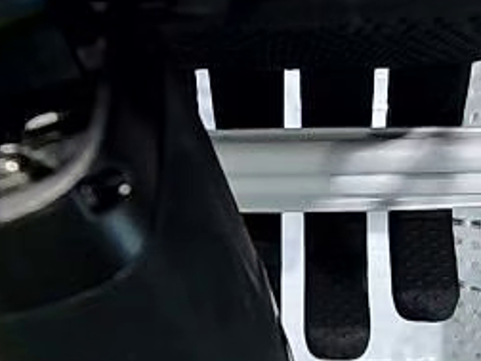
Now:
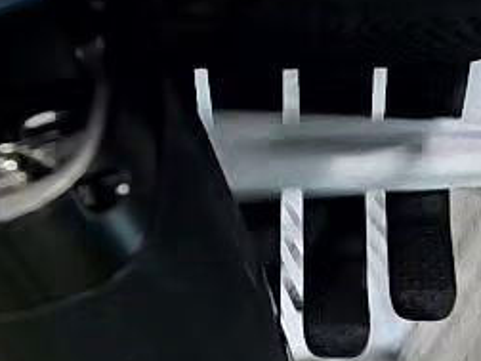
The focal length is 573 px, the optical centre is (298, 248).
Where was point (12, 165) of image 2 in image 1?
on the gripper
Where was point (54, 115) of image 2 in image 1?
on the gripper
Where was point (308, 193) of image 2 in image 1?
moved
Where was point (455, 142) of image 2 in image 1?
moved
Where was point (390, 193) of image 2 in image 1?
moved
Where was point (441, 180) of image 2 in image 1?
moved
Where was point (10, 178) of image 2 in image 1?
on the gripper
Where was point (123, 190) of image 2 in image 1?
on the gripper
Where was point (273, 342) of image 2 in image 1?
on the gripper
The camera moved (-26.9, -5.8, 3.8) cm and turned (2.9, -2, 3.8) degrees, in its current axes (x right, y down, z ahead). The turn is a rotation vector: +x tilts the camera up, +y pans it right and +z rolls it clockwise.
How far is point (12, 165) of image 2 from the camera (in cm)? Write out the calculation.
Same point in image 1: it moves with the camera, so can't triangulate
Depth ≈ 4.9 cm
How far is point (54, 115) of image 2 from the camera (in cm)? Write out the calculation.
Same point in image 1: it moves with the camera, so can't triangulate
Depth ≈ 5.0 cm
